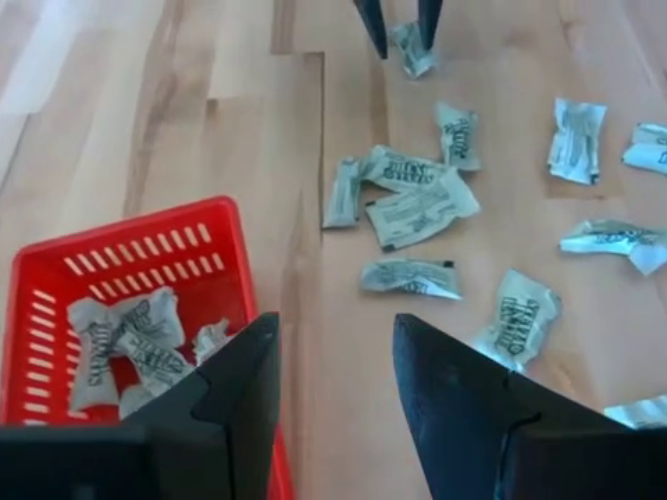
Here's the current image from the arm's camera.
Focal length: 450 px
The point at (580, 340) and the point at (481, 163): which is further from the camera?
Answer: The point at (481, 163).
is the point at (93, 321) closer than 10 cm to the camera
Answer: Nope.
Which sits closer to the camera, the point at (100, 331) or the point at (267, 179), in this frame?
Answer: The point at (100, 331).
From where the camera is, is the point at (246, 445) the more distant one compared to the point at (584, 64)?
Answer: Nope.
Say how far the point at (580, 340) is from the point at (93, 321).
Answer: Roughly 24.5 cm.
